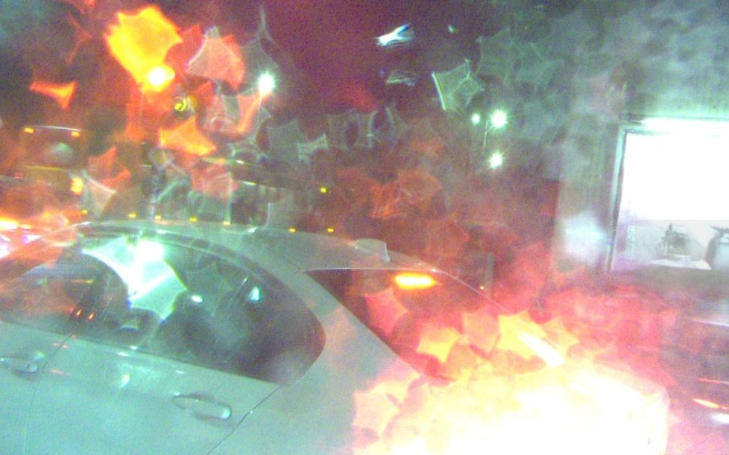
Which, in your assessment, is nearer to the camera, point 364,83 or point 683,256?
point 683,256

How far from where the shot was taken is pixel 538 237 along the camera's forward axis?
14.3 m

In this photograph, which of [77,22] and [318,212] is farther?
[77,22]

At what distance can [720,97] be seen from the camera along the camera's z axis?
33.2 ft

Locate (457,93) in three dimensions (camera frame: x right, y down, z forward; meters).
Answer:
(4.79, -6.65, 37.68)

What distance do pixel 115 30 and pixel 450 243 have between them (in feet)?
199

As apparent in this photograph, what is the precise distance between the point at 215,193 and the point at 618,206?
22345mm

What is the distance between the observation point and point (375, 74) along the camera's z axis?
1212 inches

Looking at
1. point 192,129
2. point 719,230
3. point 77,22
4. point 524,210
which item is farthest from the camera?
point 77,22

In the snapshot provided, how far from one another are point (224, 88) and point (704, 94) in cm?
6891

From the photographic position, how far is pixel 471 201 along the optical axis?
55.7ft

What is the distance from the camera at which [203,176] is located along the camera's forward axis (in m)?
29.9

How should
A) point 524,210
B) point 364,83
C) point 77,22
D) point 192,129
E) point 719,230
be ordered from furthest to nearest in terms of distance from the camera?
point 77,22 > point 364,83 > point 524,210 > point 192,129 > point 719,230

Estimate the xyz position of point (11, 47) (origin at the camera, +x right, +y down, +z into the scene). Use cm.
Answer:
(-2659, -1312, 5707)

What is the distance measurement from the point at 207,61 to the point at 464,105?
30878 mm

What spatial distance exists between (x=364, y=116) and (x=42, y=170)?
37.3ft

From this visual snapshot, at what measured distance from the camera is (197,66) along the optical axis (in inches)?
2489

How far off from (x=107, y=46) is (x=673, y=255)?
6199 centimetres

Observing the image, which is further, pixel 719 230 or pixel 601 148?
pixel 601 148

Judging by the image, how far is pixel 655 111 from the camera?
10.6 m

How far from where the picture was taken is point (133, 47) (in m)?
64.2

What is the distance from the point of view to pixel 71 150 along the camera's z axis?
23459 millimetres

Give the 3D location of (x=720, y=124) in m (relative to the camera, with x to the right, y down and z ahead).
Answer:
(4.69, -1.31, 9.49)
